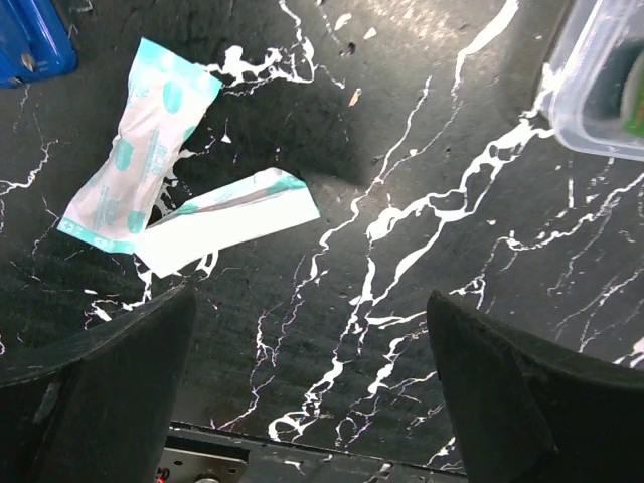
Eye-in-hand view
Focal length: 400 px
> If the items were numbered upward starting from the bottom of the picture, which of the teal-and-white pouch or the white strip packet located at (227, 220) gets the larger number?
the teal-and-white pouch
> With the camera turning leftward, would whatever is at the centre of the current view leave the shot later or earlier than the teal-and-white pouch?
earlier
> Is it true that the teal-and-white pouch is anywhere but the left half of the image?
no
